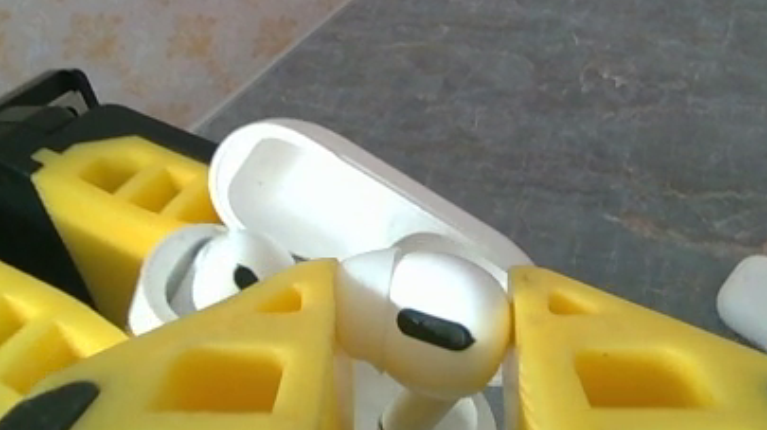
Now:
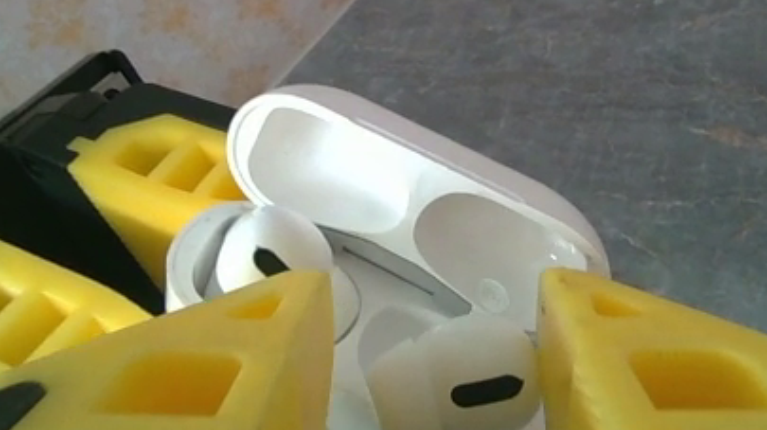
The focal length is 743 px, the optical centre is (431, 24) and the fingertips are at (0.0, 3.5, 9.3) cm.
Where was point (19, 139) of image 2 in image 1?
out of view
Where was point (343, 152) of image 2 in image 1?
[311, 188]
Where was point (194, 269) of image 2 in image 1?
[166, 284]
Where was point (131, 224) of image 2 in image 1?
[89, 240]
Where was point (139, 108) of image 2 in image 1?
[107, 127]
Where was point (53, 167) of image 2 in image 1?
[15, 175]
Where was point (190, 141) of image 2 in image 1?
[157, 164]
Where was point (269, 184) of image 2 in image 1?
[244, 210]
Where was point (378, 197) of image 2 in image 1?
[341, 237]
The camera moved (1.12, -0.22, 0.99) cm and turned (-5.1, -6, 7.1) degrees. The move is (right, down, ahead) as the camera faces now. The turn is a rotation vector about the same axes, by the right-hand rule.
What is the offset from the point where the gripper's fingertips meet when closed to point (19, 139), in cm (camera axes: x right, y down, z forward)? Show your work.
Match in image 1: out of view, so can't triangulate
Depth: about 14.6 cm
Right of the camera = (x - centre x) * depth / focal length = (19 - 431) * 14.6 / 743 = -8.1 cm
Down from the camera = (y - centre y) * depth / focal length = (139 - 24) * 14.6 / 743 = 2.3 cm
From the fingertips = (right, down, depth) - fingertips = (-8.1, 2.3, 14.6) - (0.0, 3.5, 9.3) = (-8.1, -1.2, 5.3) cm
Between the fingers? no
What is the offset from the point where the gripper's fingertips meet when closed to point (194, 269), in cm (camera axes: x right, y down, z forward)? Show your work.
Match in image 1: (166, 284)
Lens distortion: small
Corrected for the turn = (166, 284) rotated by (5.1, 6, -7.1) degrees = (285, 230)
Parallax in x = 285 - 194 = 91 px
Pixels from centre = 285 - 431 = -146 px
Depth = (focal length * move right - pixels from centre * move ahead) / parallax = (743 * 1.12 - (-146) * 0.99) / 91 = (832.16 - (-144.54)) / 91 = 976.7 / 91 = 10.7 cm
Right of the camera = (x - centre x) * depth / focal length = (194 - 431) * 10.7 / 743 = -3.4 cm
Down from the camera = (y - centre y) * depth / focal length = (269 - 24) * 10.7 / 743 = 3.5 cm
From the fingertips = (right, down, depth) - fingertips = (-3.4, 3.5, 10.7) - (0.0, 3.5, 9.3) = (-3.4, 0.0, 1.4) cm
Between the fingers? maybe
